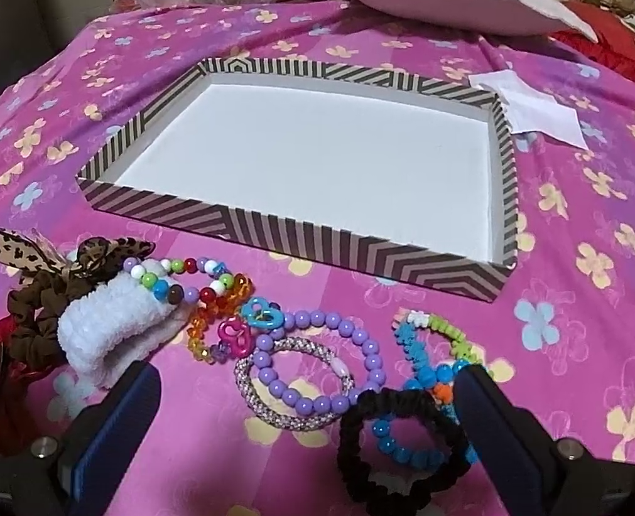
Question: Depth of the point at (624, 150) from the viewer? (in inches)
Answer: 13.7 in.

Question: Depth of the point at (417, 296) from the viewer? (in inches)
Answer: 9.3 in.

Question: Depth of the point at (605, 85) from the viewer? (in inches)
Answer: 16.5 in.

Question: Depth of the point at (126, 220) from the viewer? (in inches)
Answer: 11.4 in.

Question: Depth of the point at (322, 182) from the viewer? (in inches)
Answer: 11.9 in.

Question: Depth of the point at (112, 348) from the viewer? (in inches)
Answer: 7.2 in.

